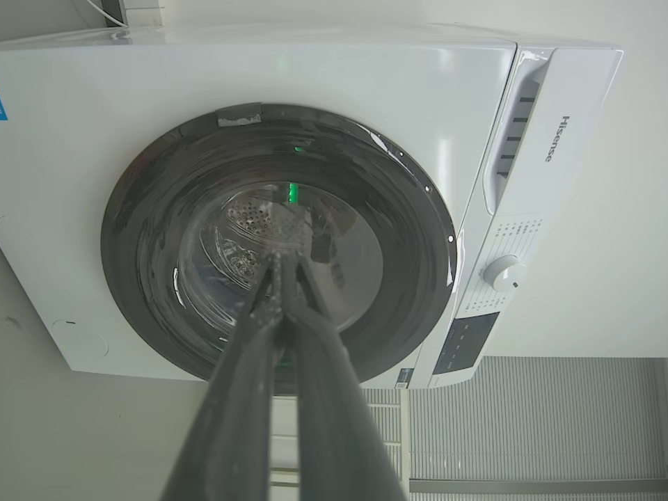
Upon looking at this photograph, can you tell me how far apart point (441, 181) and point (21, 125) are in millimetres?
538

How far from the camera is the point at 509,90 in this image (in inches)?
15.61

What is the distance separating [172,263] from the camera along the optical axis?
47.2 centimetres

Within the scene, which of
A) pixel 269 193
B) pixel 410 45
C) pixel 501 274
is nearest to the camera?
pixel 410 45

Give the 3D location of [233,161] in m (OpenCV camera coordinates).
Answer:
(-0.118, -0.104, 0.386)

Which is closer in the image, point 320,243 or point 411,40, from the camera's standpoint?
point 411,40

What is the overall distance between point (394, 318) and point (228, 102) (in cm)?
38.5

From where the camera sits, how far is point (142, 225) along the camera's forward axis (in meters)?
0.423

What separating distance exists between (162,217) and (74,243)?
18.3cm

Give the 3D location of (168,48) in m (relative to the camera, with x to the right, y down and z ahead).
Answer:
(-0.175, -0.215, 0.333)

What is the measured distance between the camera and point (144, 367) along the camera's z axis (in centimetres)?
65.8

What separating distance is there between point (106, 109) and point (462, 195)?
0.460 m

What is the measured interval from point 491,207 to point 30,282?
0.750 meters

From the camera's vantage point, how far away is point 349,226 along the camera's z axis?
0.488 metres

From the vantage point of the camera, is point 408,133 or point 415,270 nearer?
point 408,133

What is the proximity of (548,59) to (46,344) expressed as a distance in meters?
0.936

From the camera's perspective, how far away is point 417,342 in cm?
56.5

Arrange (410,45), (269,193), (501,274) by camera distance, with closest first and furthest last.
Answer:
(410,45), (269,193), (501,274)

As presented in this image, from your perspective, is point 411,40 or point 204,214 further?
point 204,214

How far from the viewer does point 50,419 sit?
628 millimetres

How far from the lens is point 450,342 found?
696mm

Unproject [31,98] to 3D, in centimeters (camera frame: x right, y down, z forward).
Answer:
(-36.1, -18.3, 35.2)

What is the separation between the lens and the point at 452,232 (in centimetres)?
46.9
